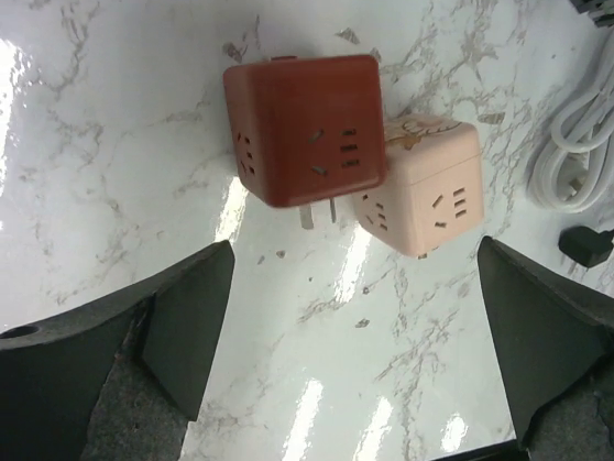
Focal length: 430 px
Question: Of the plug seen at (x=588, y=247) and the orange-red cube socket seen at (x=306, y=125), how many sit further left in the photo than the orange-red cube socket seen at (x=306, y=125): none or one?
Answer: None

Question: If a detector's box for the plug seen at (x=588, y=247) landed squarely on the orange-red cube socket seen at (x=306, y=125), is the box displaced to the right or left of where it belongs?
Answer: Left

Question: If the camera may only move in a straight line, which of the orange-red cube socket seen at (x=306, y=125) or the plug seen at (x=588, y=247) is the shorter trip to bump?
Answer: The orange-red cube socket

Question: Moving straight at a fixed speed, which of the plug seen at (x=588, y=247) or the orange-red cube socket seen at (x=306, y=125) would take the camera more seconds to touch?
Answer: The plug

